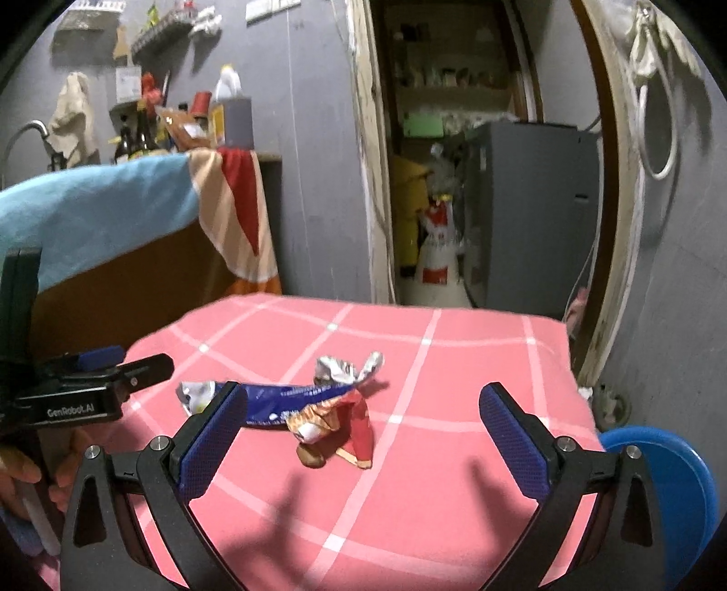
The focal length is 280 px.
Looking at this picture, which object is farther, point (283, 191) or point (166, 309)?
point (283, 191)

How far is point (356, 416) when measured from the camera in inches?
6.17

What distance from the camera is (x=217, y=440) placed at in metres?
0.08

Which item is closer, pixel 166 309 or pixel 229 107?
pixel 166 309

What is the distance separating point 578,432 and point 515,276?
96.2 cm

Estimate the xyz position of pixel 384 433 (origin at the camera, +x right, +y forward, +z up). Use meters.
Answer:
(0.017, 0.180, -0.091)

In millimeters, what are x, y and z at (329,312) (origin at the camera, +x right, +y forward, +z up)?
(-38, 343, -11)

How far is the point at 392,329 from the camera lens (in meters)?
0.30

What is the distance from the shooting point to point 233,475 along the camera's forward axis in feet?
0.47

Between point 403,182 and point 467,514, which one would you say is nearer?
point 467,514

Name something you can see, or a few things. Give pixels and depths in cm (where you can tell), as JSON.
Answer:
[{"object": "grey fridge", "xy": [531, 213], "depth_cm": 84.4}, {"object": "long blue wrapper", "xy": [281, 400], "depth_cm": 19.6}, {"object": "light blue cloth", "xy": [90, 213]}, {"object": "blue basin", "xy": [659, 477]}, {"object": "pink checked tablecloth", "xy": [454, 363], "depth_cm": 23.5}]

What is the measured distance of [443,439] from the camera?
16.4 centimetres

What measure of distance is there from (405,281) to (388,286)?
957 millimetres

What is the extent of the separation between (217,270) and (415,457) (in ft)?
1.45

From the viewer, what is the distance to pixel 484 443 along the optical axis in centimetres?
15.0

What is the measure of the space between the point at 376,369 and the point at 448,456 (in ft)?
0.28

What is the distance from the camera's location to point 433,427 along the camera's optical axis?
0.579 feet

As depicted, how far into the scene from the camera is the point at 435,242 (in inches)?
59.23
